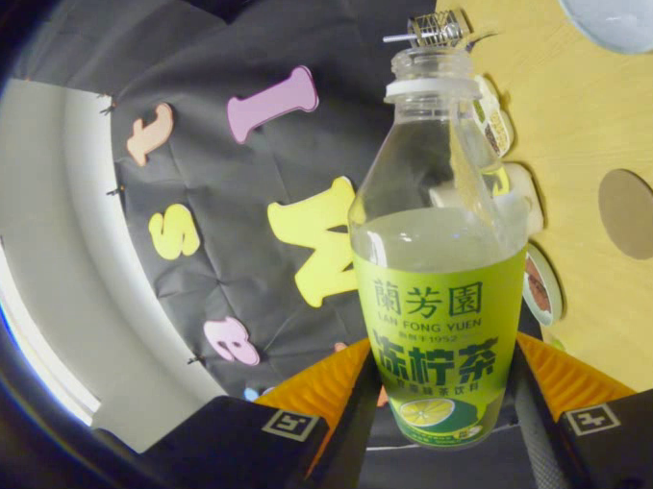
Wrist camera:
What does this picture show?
It shows a gripper holding a green-labelled drink bottle in front of a black sheet with colourful letters and a wooden surface.
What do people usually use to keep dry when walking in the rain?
An umbrella or raincoat
Does the camera see the spot at (621, 212) at a greater distance than the spot at (362, 365)?
Yes.
Which is further off, the spot at (507, 48) or the spot at (430, 134)?
spot at (507, 48)
What is the distance between the bottle at (437, 261) and the spot at (621, 212), measured point to point? Report lengths in cm.
31.7
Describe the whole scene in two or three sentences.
A gripper holds an open, clear bottle of pale drink with a bright green label. Behind it, colourful letter shapes lie on a black sheet to the left, and a light wooden surface with several items on it is on the right. A pale, curved strip runs along the far left.
From where this photo was taken, how far away is the bottle at (437, 261)? Report lengths in cm.
7.9
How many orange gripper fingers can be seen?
There are two orange gripper fingers.
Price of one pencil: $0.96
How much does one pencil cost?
$0.96
